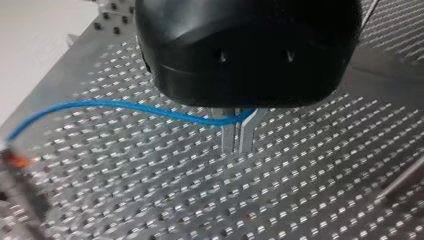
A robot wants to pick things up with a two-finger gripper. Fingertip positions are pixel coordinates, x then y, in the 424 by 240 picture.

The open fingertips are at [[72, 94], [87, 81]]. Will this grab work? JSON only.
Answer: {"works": false, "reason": "misses"}

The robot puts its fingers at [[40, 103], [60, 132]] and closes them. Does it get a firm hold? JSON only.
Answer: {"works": false, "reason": "slips"}

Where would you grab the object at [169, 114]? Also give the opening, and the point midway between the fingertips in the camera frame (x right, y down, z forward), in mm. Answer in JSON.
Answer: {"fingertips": [[122, 116], [127, 101]], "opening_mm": 24, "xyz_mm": [-106, -21, 358]}

